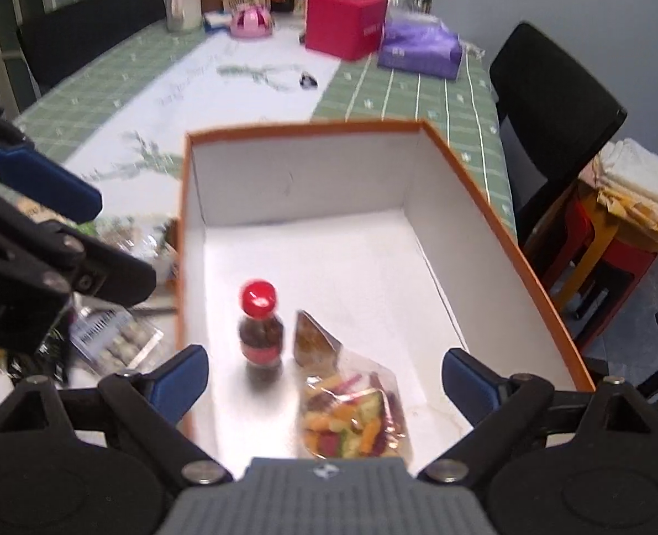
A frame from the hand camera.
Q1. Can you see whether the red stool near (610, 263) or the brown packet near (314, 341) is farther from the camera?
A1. The red stool

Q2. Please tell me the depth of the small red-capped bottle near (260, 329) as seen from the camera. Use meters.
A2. 0.248 m

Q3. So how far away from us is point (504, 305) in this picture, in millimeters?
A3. 272 mm

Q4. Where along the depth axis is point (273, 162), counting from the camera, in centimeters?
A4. 35.3 cm

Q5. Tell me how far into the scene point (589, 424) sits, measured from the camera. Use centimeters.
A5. 6.8 cm

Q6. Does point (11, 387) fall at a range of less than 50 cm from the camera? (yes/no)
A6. Yes

